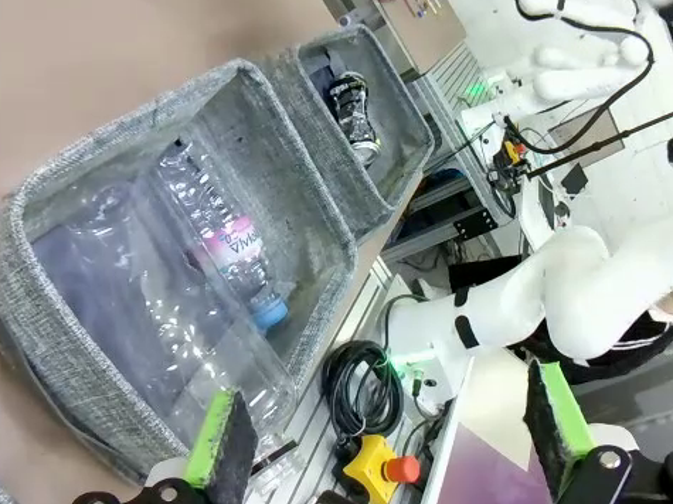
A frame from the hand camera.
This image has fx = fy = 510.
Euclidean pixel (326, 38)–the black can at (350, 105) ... 10.3 cm
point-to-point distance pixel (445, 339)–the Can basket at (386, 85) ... 41.1 cm
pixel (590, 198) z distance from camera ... 310.2 cm
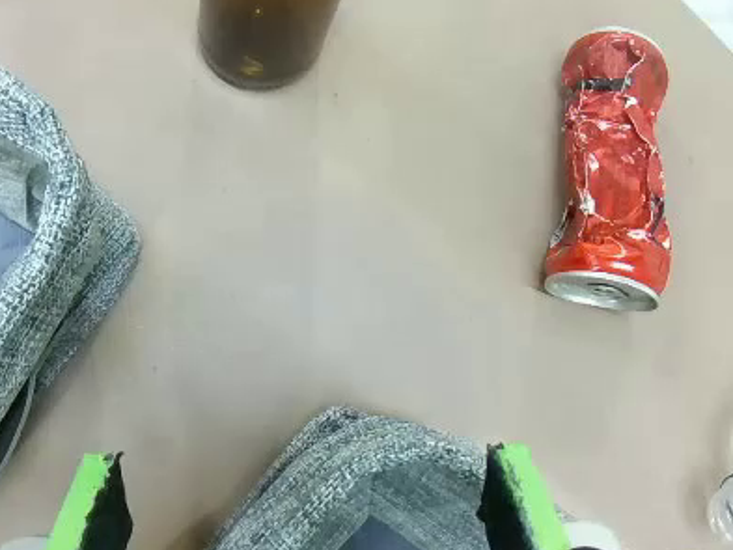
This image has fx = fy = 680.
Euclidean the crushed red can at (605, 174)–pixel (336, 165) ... 11.6 cm
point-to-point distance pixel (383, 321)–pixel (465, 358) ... 4.0 cm
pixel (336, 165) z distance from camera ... 28.0 cm
